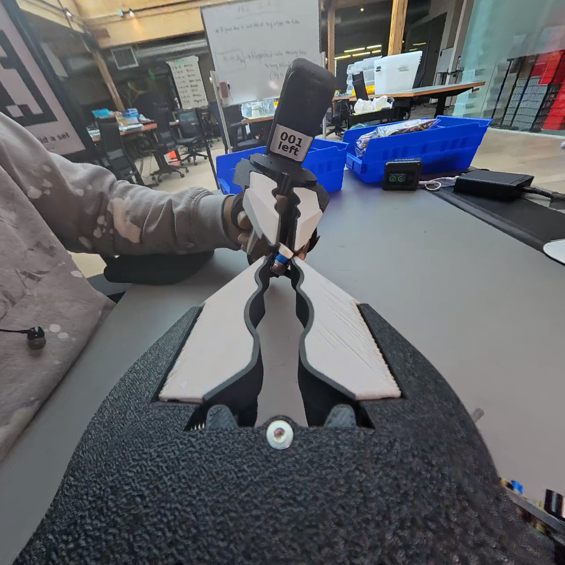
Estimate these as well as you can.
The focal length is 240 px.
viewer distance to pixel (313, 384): 7.1 centimeters.
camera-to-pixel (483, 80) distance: 425.0 centimeters.
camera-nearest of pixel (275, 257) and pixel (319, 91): Pixel (275, 257).
